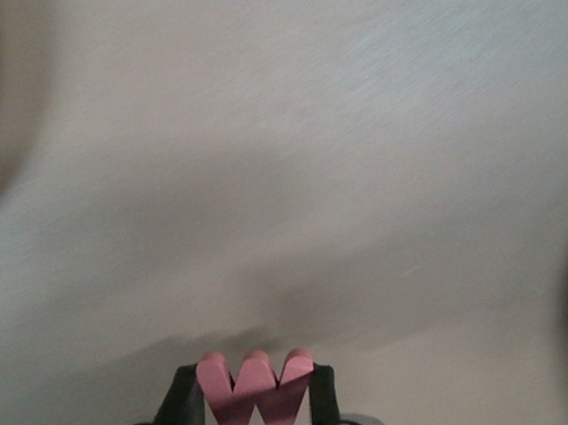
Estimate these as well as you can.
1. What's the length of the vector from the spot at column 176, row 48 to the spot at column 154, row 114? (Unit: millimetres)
25 millimetres
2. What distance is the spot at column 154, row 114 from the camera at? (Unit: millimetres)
181 millimetres
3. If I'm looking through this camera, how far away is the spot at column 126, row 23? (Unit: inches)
7 inches
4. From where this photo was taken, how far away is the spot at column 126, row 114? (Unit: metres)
0.18 metres
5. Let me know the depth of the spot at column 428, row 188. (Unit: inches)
8 inches
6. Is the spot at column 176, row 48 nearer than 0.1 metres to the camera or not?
no
